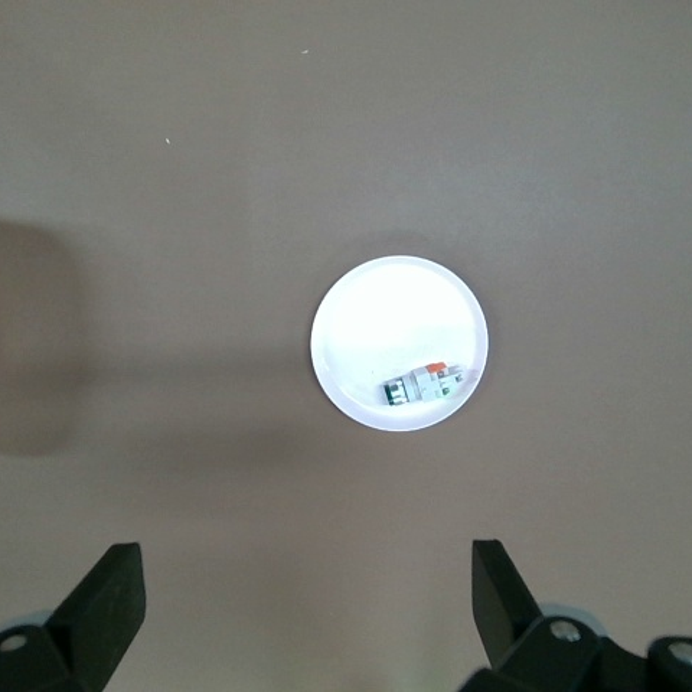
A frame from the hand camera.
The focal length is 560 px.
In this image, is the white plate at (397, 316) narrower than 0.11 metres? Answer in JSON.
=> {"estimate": false}
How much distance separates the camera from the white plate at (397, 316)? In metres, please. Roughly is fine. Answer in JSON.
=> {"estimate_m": 0.59}
